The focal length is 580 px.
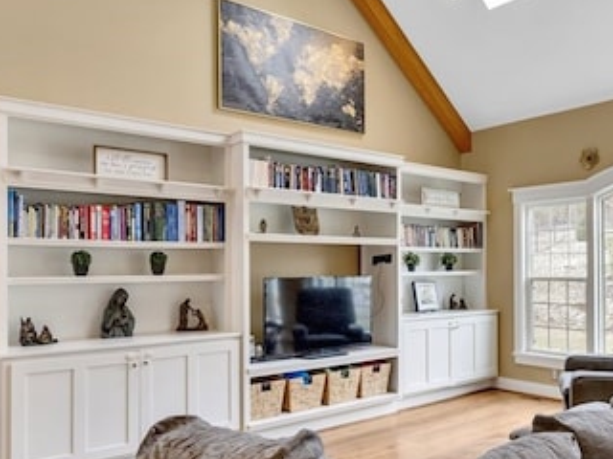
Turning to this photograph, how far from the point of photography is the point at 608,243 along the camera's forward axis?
495 cm

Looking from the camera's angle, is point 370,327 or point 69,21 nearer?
point 69,21

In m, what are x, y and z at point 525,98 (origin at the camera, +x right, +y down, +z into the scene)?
(2.16, -1.29, 5.47)

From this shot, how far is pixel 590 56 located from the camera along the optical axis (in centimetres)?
468

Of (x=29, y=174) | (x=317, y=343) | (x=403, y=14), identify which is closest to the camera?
(x=29, y=174)

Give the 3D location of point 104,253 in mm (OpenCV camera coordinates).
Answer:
(-1346, 179, 4342)

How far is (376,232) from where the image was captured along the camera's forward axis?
5318 millimetres

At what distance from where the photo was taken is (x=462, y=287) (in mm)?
6184

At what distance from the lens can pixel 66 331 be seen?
13.7ft

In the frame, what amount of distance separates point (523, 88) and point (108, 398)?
438 centimetres

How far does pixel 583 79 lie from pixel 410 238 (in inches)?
84.2

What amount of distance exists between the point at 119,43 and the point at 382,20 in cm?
244

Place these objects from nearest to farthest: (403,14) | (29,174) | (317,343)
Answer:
(29,174)
(317,343)
(403,14)

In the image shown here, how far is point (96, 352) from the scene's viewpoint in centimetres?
375

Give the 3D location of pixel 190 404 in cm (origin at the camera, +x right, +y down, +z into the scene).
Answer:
(-75, 119, 405)

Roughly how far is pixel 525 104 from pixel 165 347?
3.99 m

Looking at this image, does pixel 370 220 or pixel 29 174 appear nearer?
pixel 29 174

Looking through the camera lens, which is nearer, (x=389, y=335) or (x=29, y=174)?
(x=29, y=174)

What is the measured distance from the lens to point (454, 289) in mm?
6150

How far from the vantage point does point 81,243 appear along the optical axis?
4.00 meters

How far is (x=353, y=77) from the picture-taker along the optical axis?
18.1ft

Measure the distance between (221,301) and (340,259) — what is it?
126 cm

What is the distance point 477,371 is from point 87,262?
3674 millimetres
